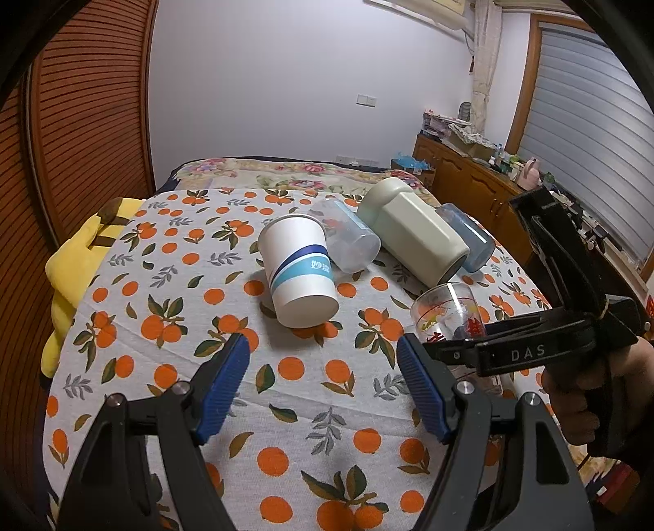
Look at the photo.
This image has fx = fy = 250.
Operator: Tell me which of the floral blanket @ [230, 174] and the paper cup @ [291, 242] is more distant from the lens.
Robot: the floral blanket
Operator: How wide do my fingers need to spread to hold the paper cup @ [291, 242]?
Robot: about 5.4 centimetres
Operator: What length does the paper cup @ [291, 242] have?
Robot: about 10.0 centimetres
